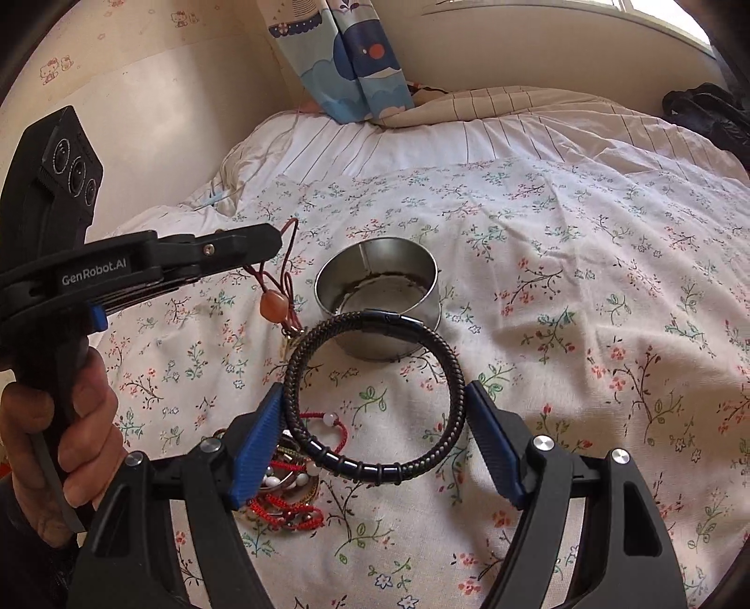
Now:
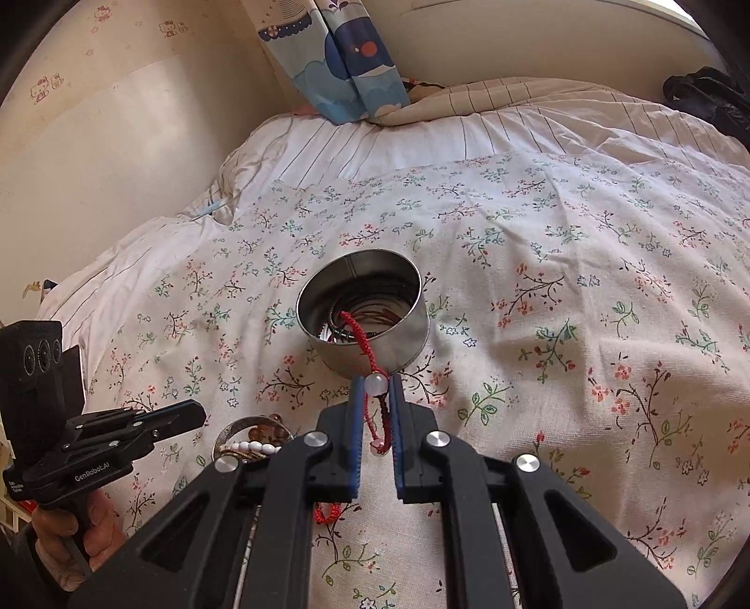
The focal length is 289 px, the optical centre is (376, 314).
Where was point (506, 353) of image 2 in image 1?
[509, 338]
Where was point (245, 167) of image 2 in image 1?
[250, 160]
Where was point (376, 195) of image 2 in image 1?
[381, 192]
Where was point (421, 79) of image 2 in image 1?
[425, 83]
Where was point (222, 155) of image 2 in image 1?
[225, 148]
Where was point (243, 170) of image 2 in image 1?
[247, 163]
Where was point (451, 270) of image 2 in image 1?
[456, 262]
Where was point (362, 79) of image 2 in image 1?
[368, 80]
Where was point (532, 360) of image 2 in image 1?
[534, 344]
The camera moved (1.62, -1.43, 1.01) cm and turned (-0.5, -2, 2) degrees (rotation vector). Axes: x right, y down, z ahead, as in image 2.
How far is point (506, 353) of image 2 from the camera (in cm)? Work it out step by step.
Same point in image 1: (509, 338)
Lens distortion: too large to triangulate
Estimated depth ≈ 18.1 cm
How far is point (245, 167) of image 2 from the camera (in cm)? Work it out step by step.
Same point in image 1: (250, 160)
Lens distortion: too large to triangulate
Estimated depth ≈ 63.6 cm
